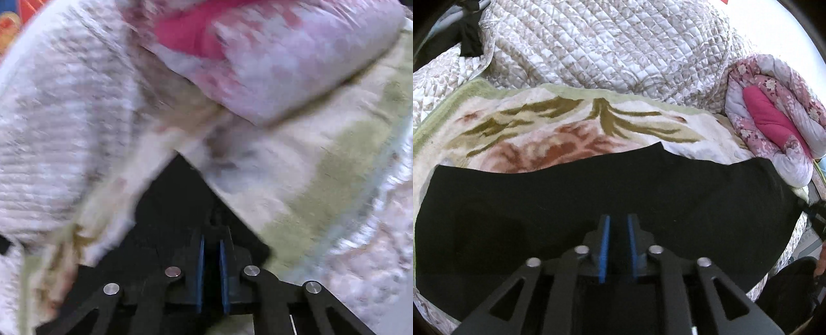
[request] How far is the spot at pixel column 159, row 331 from me, looking through this camera? Use cm. Answer in a sentence.
[reply] The spot at pixel column 159, row 331 lies at roughly 4.4 cm from the camera.
[request] Depth check: is the pants @ column 176, row 198 in front of the spot at pixel column 122, row 131 from the camera's point of view?
[reply] yes
[request] Say how far the pants @ column 176, row 198 is from the spot at pixel column 159, row 331. Use cm. Answer in a sentence.
[reply] The actual distance between the pants @ column 176, row 198 and the spot at pixel column 159, row 331 is close to 17.0 cm.
[request] farther from camera: the spot at pixel column 267, row 145 or the spot at pixel column 267, row 311? Answer in a sentence.
[reply] Between the spot at pixel column 267, row 145 and the spot at pixel column 267, row 311, the object deeper in the scene is the spot at pixel column 267, row 145.
[request] Range to the spot at pixel column 263, row 254? Use cm. Answer in a sentence.
[reply] The range from the camera to the spot at pixel column 263, row 254 is 15.0 cm.
[request] Estimate depth: the spot at pixel column 154, row 220. Use cm. Answer in a sentence.
[reply] The distance from the camera to the spot at pixel column 154, row 220 is 21.6 cm.
[request] Please compute the straight-line distance between the spot at pixel column 267, row 311 and the spot at pixel column 299, row 109. Use cm. Answer in a sentence.
[reply] A string stretched from the spot at pixel column 267, row 311 to the spot at pixel column 299, row 109 would measure 24.0 cm.
